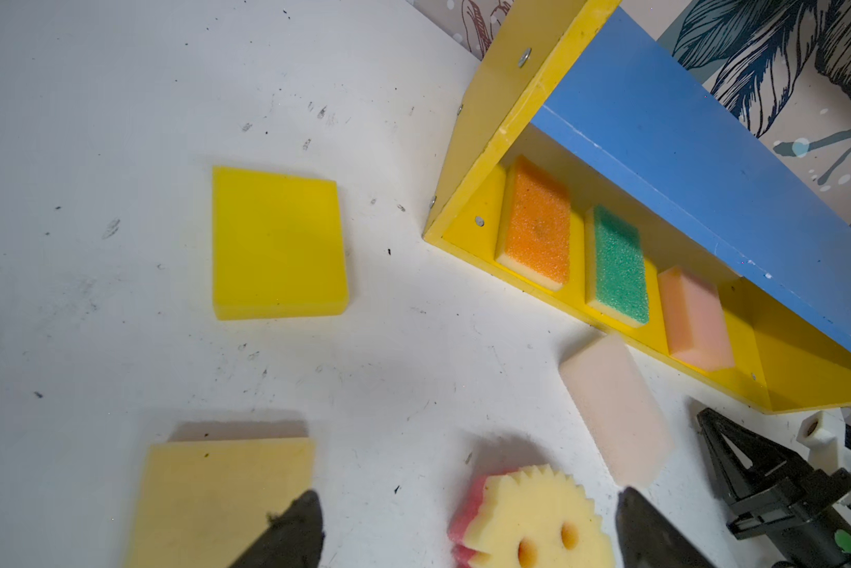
Subtracting the camera distance of the yellow sponge at (278, 221) from that of the orange sponge at (533, 234), is the result positive or negative?
A. negative
B. positive
B. positive
If the camera pans right, will the yellow sponge at (278, 221) drift toward the middle of the frame?
A. yes
B. no
B. no
To stop the yellow sponge at (278, 221) from being pushed sideways into the orange sponge at (533, 234), which side of the yellow sponge at (278, 221) should a stopper go on, right or left, as the camera sees it?
A. right
B. left
A. right
Suppose a leash fixed at the camera lets a toy go as far as the yellow sponge at (278, 221) at most. Could the toy get to the orange sponge at (533, 234)?
A. yes
B. no
B. no
In a top-to-bottom list of what's in the photo, would the round smiley sponge at (533, 554) be placed after the yellow sponge at (278, 221)?
A. no
B. yes
B. yes
